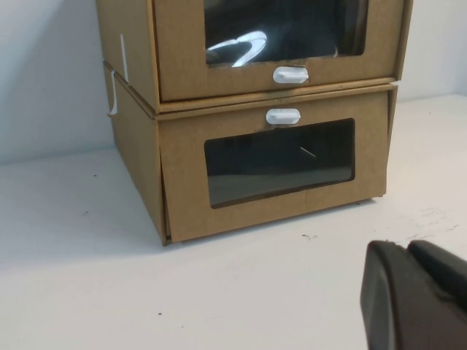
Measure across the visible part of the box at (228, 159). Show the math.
True size ≈ 36.1 cm
Endpoints: (120, 153), (385, 170)
Size in pixels = √((385 − 120)² + (170 − 153)²) = 266 px
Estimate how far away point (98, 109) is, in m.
0.70
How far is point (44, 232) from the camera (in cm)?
49.0
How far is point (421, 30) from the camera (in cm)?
89.3
